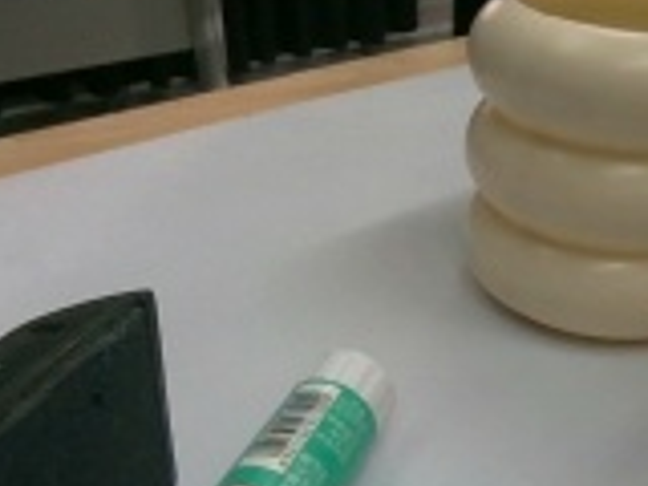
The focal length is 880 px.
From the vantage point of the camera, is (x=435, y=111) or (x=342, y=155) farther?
(x=435, y=111)

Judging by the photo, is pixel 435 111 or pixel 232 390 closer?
pixel 232 390

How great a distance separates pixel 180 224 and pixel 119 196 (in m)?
0.039

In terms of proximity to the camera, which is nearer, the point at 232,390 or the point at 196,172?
the point at 232,390

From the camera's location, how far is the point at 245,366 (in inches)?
10.86

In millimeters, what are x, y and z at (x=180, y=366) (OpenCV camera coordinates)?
(-42, 37, 278)

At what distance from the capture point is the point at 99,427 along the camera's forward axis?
0.264 ft

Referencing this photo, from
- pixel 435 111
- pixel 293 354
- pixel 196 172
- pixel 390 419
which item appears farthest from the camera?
pixel 435 111

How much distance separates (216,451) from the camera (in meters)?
0.242

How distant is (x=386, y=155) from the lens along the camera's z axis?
0.419 m

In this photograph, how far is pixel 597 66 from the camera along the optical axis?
235 millimetres

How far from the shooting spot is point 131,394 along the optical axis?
84mm

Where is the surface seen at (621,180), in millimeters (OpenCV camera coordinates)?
(86, -19, 245)

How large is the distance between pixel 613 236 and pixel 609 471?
0.231 ft

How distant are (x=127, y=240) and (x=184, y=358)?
0.283 feet

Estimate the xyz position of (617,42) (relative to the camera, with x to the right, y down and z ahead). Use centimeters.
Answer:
(8.0, -5.5, 23.4)

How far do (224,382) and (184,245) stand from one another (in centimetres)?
9.1

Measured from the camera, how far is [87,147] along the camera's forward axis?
1.614 ft

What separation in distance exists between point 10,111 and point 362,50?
40.88 inches

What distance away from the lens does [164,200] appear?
0.384 meters

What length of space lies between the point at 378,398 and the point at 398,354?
1.96 inches

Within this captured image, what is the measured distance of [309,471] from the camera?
200mm

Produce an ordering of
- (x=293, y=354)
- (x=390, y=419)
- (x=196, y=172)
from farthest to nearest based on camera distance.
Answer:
(x=196, y=172), (x=293, y=354), (x=390, y=419)
